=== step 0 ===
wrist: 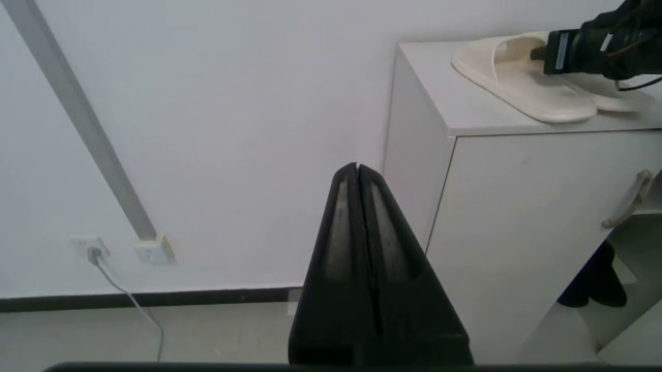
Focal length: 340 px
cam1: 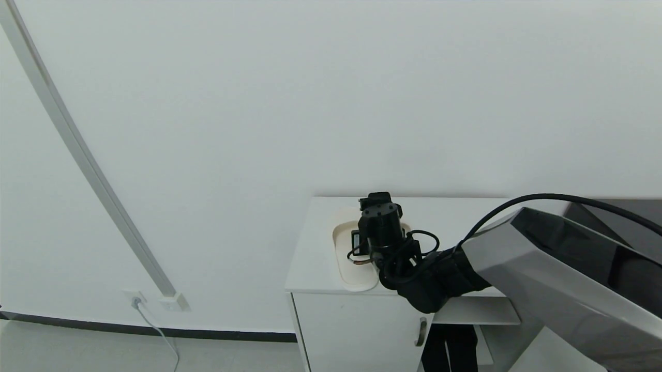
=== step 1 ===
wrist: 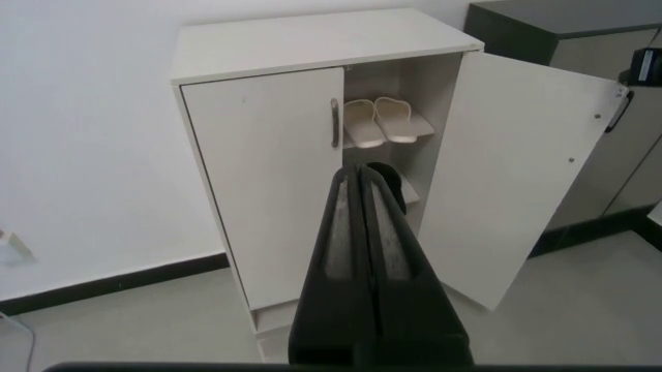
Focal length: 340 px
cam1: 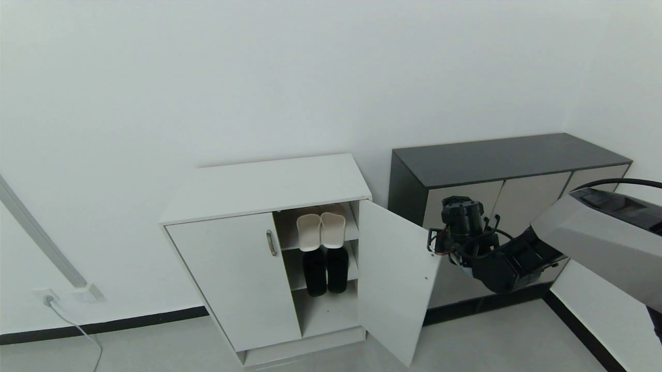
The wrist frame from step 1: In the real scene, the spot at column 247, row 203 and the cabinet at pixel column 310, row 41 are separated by 0.357m, point to point.
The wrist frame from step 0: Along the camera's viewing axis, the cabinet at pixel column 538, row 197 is 0.453m out.
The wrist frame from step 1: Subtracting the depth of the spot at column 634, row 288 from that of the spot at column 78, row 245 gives -0.188m.
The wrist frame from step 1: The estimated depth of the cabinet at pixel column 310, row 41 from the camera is 0.660m.
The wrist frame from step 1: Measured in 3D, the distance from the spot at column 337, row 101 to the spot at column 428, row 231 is 0.541m.
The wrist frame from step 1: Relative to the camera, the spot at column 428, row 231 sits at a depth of 1.000m.
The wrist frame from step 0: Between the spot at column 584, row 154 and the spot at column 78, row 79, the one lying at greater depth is the spot at column 78, row 79.
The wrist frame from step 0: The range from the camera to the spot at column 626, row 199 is 0.466m.
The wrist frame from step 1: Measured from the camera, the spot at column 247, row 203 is 0.734m away.
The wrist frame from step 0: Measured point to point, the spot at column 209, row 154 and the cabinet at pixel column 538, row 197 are 0.652m apart.
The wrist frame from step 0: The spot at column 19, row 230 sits 0.921m from the camera.
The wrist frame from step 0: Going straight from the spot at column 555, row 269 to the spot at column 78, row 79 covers 0.953m.
